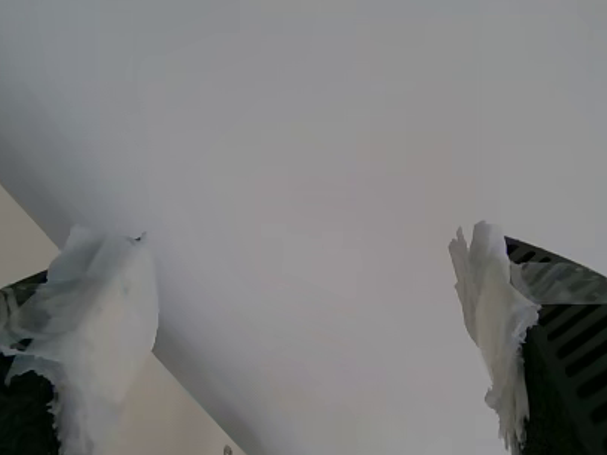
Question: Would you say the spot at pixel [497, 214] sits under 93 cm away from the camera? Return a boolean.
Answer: True

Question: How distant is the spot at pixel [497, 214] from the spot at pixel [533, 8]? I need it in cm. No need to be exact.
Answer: 17 cm.

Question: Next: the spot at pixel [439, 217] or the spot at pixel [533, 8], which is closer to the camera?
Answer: The spot at pixel [533, 8].

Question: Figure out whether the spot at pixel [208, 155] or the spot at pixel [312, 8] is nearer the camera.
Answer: The spot at pixel [312, 8].

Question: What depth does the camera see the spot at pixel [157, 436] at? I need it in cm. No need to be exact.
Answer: 56 cm.

